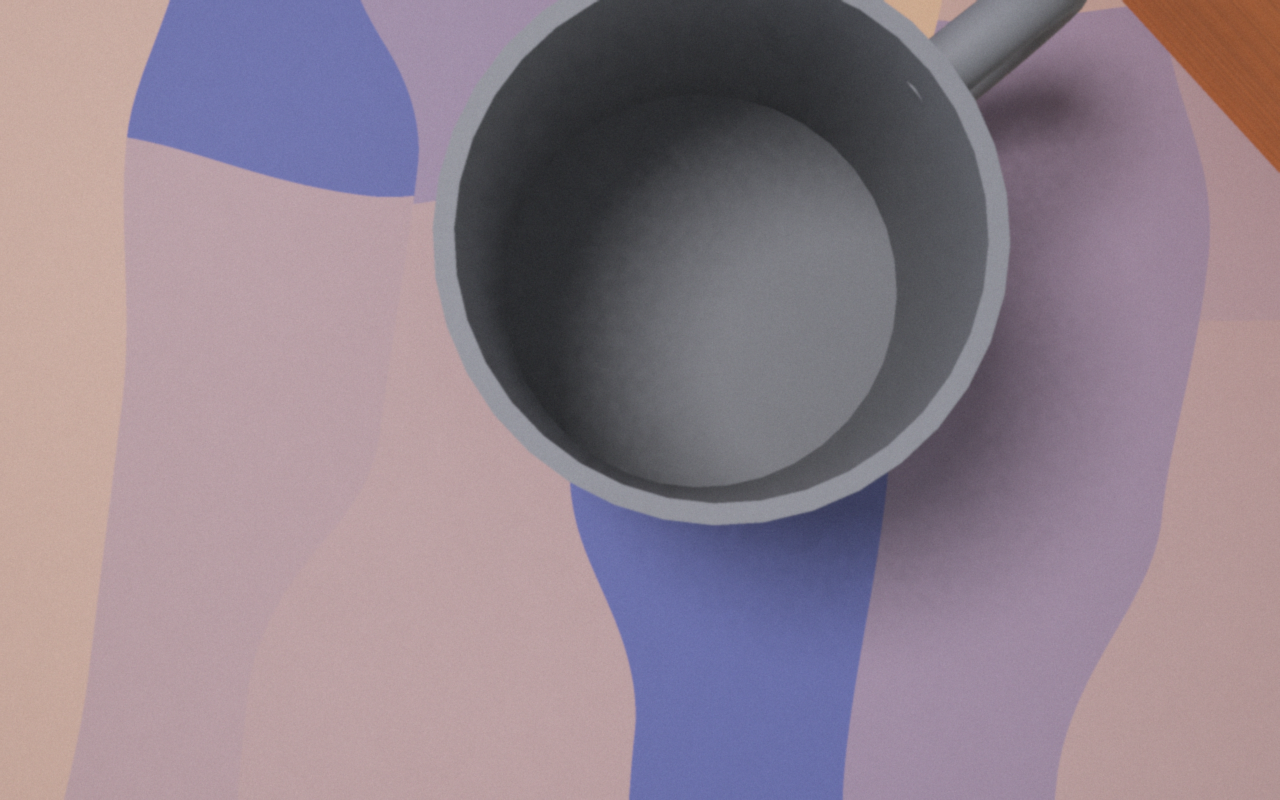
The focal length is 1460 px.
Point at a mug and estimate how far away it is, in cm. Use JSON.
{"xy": [730, 241], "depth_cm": 27.7}
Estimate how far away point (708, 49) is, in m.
0.245
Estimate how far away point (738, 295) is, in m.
0.276
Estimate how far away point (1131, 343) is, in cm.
28.0
